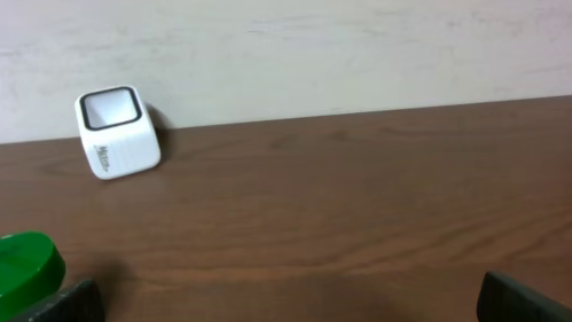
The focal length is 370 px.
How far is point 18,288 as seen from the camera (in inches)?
8.37

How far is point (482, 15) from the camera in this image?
0.548m

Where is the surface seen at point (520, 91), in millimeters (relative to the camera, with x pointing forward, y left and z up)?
(608, -384, 114)

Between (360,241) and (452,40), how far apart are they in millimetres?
383

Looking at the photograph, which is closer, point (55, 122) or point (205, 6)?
point (205, 6)

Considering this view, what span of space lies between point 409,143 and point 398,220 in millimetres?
171

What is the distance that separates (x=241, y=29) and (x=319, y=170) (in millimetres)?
243

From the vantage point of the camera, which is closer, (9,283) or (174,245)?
(9,283)

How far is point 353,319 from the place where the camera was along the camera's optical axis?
0.891 feet

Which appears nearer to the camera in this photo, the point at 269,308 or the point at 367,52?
the point at 269,308

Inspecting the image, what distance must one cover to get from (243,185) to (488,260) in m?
0.267

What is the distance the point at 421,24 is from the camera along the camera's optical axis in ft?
1.809

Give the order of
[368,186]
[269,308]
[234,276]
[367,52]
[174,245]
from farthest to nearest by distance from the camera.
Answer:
[367,52]
[368,186]
[174,245]
[234,276]
[269,308]

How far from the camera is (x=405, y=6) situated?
53.8 centimetres

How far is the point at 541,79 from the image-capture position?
59.9cm

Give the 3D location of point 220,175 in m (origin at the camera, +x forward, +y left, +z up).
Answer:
(0.470, 0.082, -0.019)

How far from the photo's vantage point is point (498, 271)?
0.301 meters

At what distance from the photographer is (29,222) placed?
0.412 m

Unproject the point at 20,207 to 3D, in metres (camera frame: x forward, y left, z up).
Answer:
(0.442, 0.320, -0.057)

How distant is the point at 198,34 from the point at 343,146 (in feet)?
0.867

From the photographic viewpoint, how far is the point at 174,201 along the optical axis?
42.8cm

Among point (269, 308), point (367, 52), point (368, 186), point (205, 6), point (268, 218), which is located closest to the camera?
point (269, 308)

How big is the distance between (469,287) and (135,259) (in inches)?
11.51
